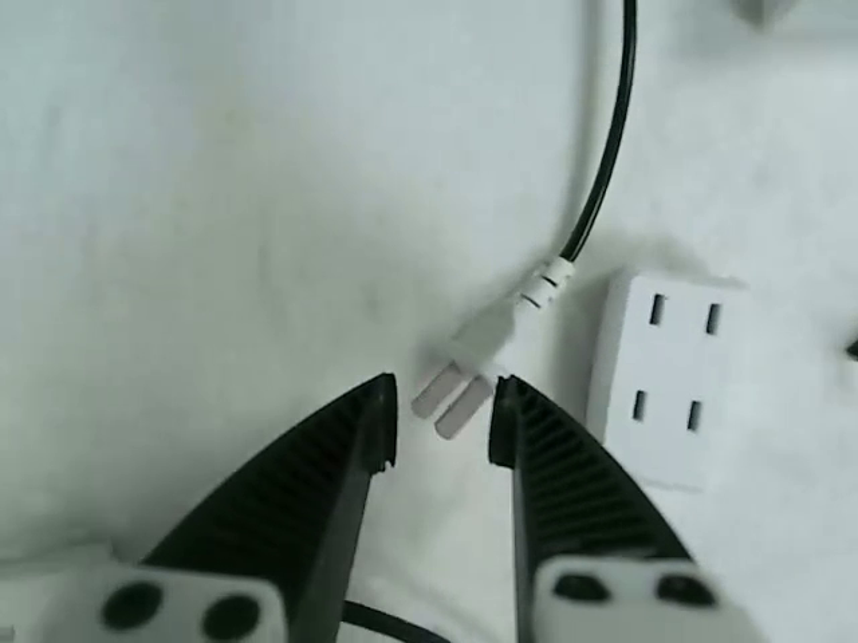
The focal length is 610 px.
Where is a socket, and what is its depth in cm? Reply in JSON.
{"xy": [664, 382], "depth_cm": 13.5}
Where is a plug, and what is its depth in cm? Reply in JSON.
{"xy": [489, 334], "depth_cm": 16.4}
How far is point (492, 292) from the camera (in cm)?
16.5
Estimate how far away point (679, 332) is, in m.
0.134
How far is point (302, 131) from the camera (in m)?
0.175
